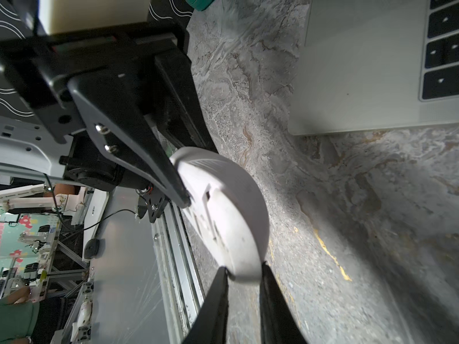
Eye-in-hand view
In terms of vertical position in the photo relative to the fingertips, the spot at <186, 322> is further down.
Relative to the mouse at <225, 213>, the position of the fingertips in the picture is lower.
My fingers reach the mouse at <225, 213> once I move 0.010 m left, 0.030 m up and 0.009 m forward.
